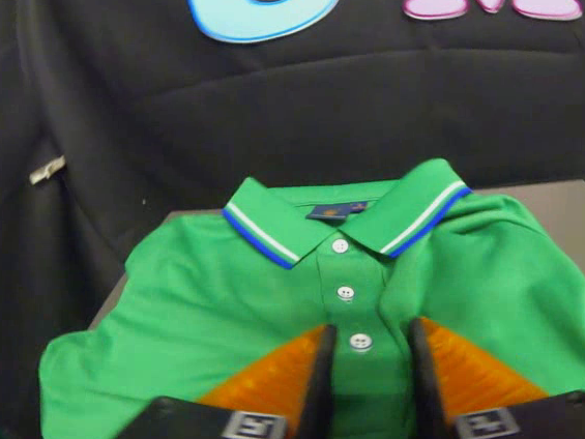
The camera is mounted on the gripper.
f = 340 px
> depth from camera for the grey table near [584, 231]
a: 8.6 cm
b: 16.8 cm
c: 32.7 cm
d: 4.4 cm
b
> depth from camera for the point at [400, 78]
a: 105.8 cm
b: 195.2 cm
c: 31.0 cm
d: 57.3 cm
d
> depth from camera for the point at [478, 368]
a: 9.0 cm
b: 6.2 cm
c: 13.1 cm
a
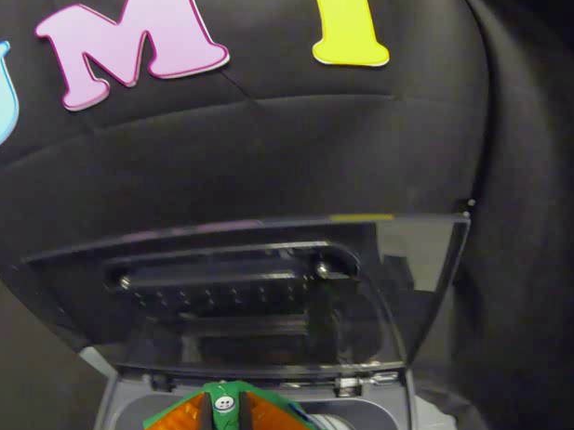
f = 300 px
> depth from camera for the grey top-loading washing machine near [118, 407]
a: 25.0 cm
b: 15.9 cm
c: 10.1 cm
a
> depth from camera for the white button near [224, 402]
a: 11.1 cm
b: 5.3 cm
a
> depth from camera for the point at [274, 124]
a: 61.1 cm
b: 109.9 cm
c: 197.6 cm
a
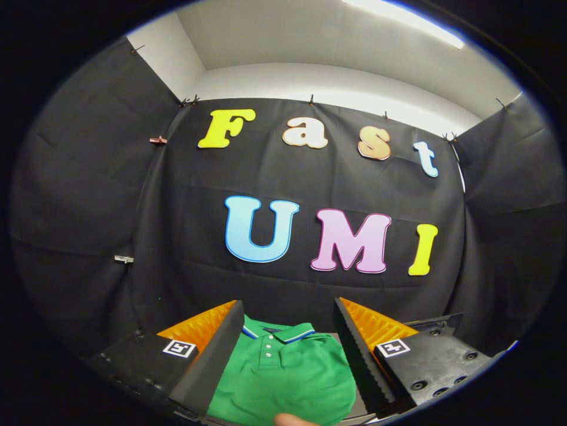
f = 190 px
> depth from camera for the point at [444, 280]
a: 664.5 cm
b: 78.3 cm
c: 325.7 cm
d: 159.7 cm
b
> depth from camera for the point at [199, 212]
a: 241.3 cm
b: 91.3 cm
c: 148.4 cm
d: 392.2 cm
b
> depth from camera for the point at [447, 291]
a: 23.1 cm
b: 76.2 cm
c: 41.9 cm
b
